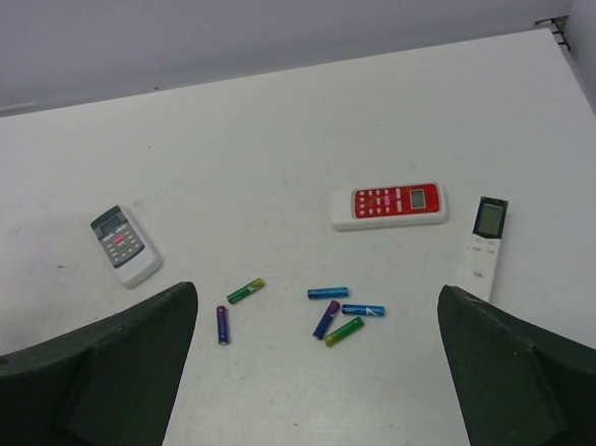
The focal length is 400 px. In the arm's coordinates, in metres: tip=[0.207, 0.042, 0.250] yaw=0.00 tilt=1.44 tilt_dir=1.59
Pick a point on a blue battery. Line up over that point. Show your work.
Blue battery: pixel (371, 310)
Where the gripper would land: (376, 412)
Gap right in the picture ≈ 0.003 m
Gap up in the picture ≈ 0.096 m
Picture right, in the arm's axes = (cos(yaw), sin(yaw)) = (cos(0.00), sin(0.00)) = (1.000, 0.000)
Picture up, in the arm's axes = (-sin(yaw), cos(yaw)) = (0.000, 1.000)
Move = gap right × picture right + gap up × picture up = 0.003 × (1.000, 0.000) + 0.096 × (0.000, 1.000) = (0.003, 0.096) m
Goal = tip + move = (0.207, 0.042) + (0.003, 0.096) = (0.210, 0.138) m
Length of the move = √(0.003² + 0.096²) = 0.096 m
Lined up before moving (within 0.02 m)? 0.096 ≥ 0.02, so no
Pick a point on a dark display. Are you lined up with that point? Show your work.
Dark display: pixel (417, 195)
Where the gripper would land: (376, 412)
Gap right in the picture ≈ 0.066 m
Gap up in the picture ≈ 0.229 m
Picture right, in the arm's axes = (cos(yaw), sin(yaw)) = (cos(0.00), sin(0.00)) = (1.000, 0.000)
Picture up, in the arm's axes = (-sin(yaw), cos(yaw)) = (0.000, 1.000)
Move = gap right × picture right + gap up × picture up = 0.066 × (1.000, 0.000) + 0.229 × (0.000, 1.000) = (0.066, 0.229) m
Goal = tip + move = (0.207, 0.042) + (0.066, 0.229) = (0.273, 0.271) m
Length of the move = √(0.066² + 0.229²) = 0.238 m
Lined up (within 0.02 m)? 0.238 ≥ 0.02, so no
